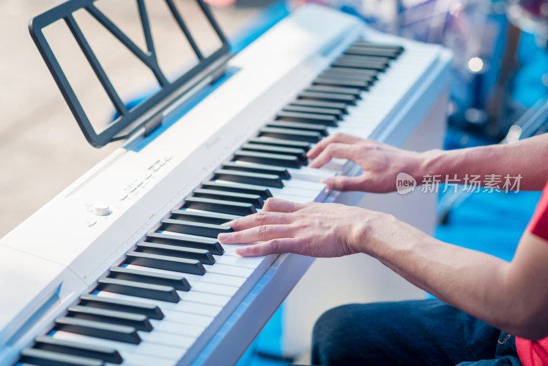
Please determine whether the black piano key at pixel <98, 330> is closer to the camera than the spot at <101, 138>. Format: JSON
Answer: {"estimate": true}
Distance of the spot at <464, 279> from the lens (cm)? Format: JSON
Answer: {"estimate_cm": 79.8}
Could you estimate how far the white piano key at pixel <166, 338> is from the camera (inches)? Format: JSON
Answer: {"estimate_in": 31.5}
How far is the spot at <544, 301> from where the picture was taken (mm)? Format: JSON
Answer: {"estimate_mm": 753}
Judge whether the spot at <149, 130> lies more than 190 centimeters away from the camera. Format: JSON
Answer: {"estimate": false}
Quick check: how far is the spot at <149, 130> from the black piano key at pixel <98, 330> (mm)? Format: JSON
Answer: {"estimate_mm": 307}
